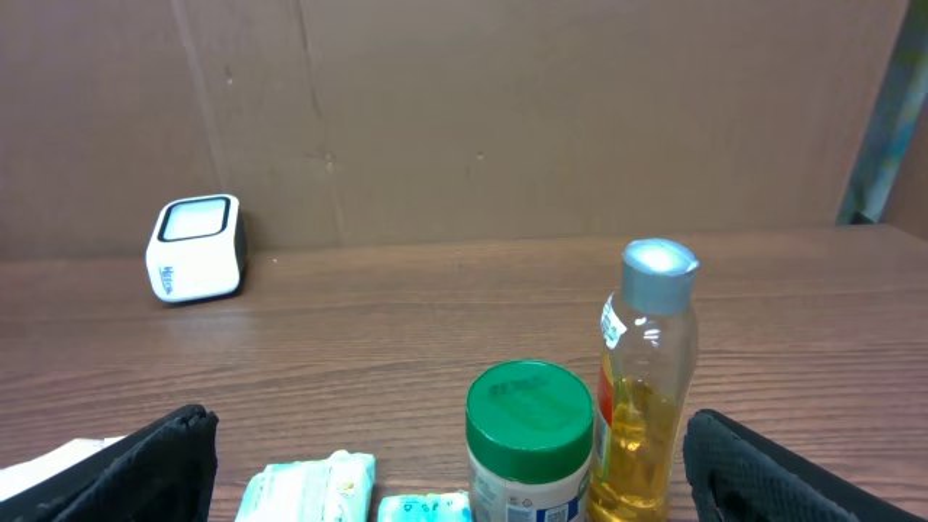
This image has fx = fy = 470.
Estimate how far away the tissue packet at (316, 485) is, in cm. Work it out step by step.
True size: about 6.9 cm
Edges: (248, 485), (371, 485)
Apparent size = 371 - 248 = 123 px
Depth = focal length * true size / apparent size = 470 * 6.9 / 123 = 26.4 cm
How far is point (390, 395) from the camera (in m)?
0.371
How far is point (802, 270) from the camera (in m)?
0.517
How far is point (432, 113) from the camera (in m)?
0.566
